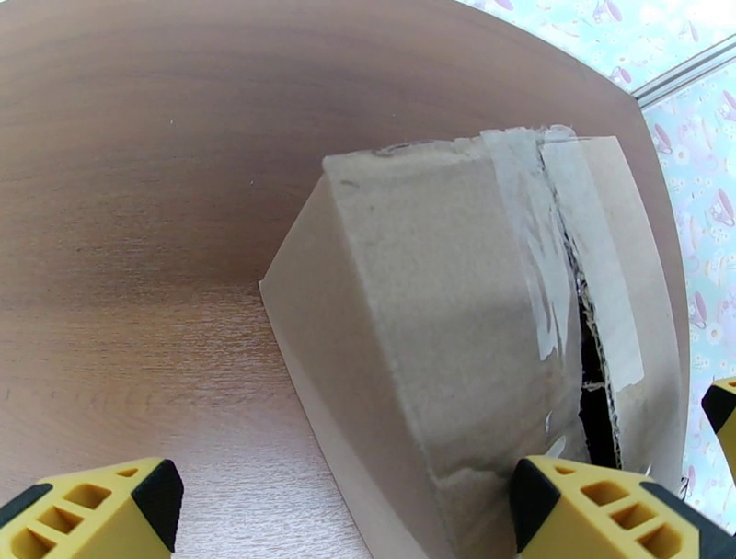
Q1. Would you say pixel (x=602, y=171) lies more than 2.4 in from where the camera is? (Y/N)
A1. Y

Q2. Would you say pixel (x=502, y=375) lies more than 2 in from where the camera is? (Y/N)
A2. Y

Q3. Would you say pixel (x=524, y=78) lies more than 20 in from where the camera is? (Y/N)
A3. N

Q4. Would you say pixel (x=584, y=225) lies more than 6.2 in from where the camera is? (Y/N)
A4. N

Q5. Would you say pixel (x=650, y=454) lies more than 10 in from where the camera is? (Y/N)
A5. N

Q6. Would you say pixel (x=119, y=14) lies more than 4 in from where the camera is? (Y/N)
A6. Y

